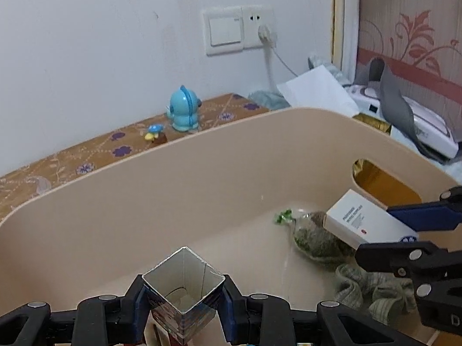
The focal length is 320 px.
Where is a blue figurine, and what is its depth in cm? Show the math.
Position in the image: (185, 109)
Edge pixels: (167, 107), (198, 110)
Apparent size = √((198 - 167)² + (110 - 107)²) = 31 px
True size ≈ 4.8 cm
Distance from the camera = focal length × true size / apparent size = 320 × 4.8 / 31 = 49.5 cm
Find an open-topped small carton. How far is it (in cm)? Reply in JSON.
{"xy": [183, 296], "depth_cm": 14.0}
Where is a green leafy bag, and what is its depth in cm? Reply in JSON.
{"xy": [312, 238], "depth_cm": 27.2}
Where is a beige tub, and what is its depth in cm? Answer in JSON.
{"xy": [141, 190], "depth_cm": 24.3}
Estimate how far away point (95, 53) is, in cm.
45.6
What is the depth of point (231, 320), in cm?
10.3
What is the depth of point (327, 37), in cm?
68.1
